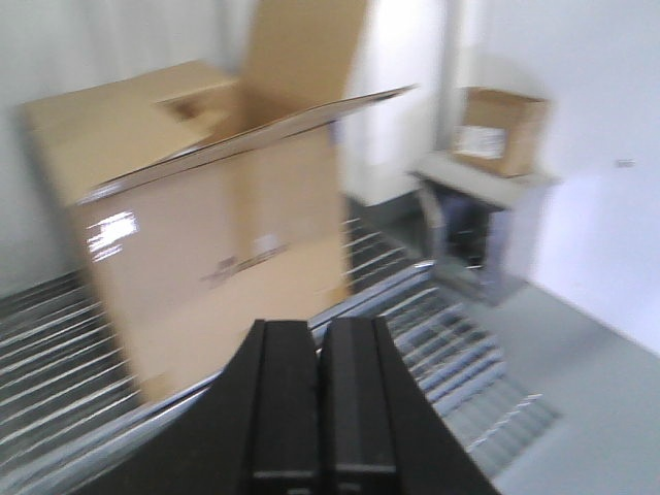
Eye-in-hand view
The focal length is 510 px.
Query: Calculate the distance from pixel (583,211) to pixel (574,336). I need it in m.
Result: roughly 0.32 m
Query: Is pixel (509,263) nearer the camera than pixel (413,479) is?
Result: no
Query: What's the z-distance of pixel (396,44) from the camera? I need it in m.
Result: roughly 1.52 m
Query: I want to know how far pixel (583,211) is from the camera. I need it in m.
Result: roughly 1.33 m
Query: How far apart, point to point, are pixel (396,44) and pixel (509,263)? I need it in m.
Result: roughly 0.71 m
